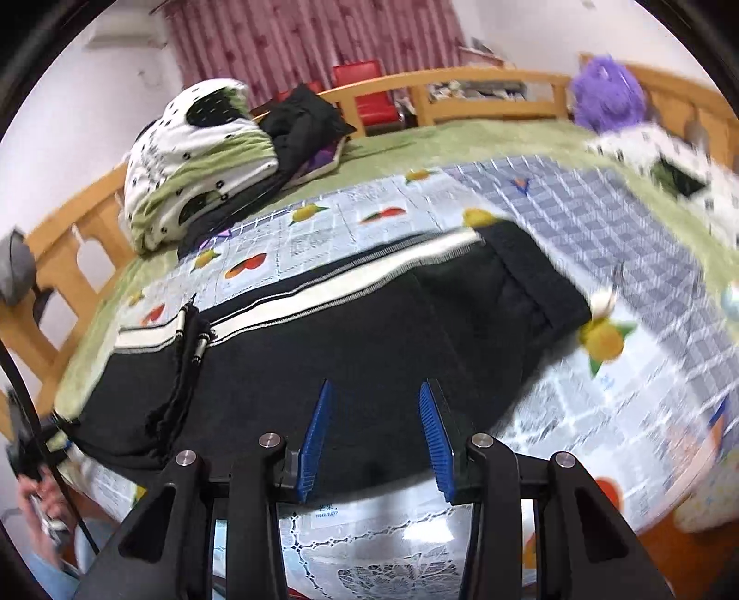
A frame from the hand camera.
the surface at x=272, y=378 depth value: 26.6 cm
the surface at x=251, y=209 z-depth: 68.8 cm
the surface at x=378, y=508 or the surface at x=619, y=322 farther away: the surface at x=619, y=322
